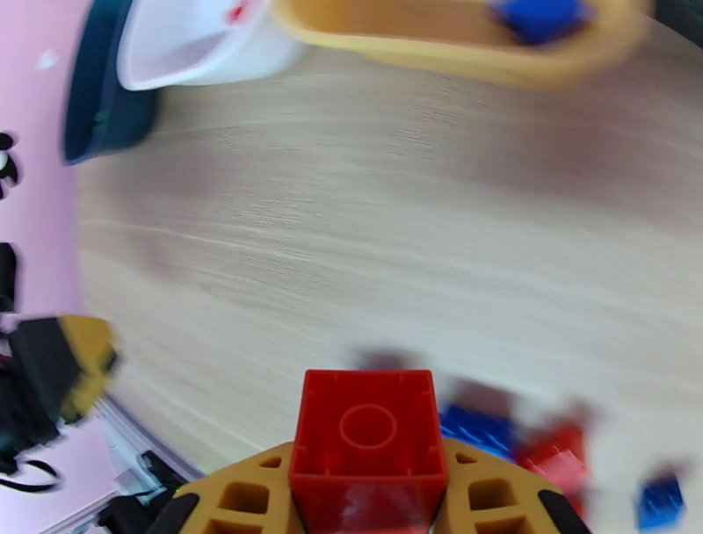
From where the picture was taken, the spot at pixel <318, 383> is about 8.0 cm away.
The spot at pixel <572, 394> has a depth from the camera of 17.0 cm.
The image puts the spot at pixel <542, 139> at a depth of 15.5 cm.
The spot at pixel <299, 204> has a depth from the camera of 22.4 cm.
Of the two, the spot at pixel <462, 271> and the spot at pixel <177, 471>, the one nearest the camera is the spot at pixel <462, 271>.
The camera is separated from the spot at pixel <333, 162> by 20.9 cm.
